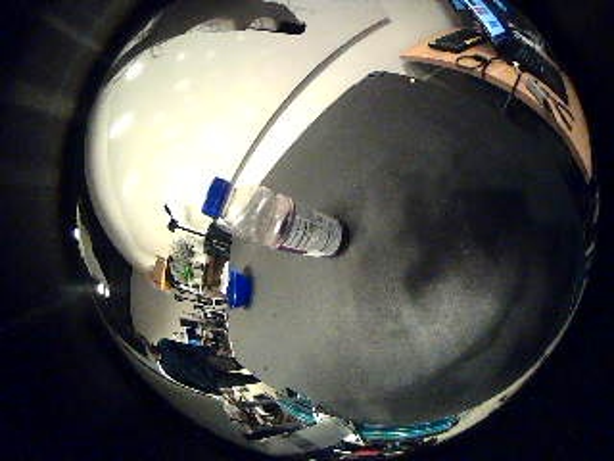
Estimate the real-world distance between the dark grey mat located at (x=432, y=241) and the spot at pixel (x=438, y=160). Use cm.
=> 11.5 cm
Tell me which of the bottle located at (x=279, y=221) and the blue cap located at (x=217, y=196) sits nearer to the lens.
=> The blue cap
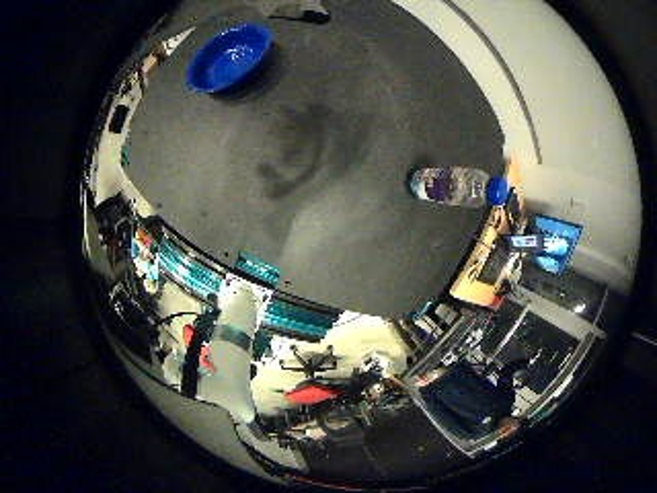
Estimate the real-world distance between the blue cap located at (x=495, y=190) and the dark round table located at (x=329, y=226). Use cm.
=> 28.3 cm
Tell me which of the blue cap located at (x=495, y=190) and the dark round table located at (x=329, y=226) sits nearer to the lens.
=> The blue cap
